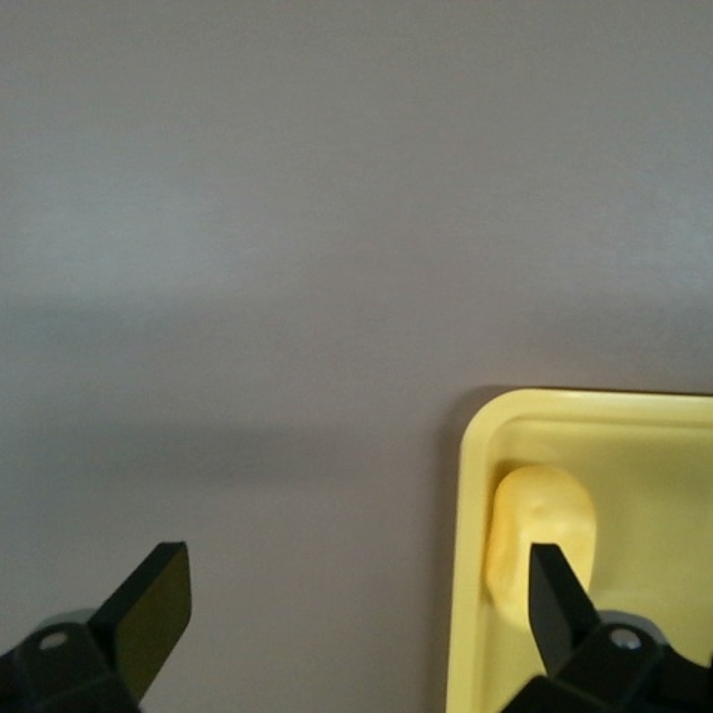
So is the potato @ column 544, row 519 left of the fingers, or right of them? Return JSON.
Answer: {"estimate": "right"}
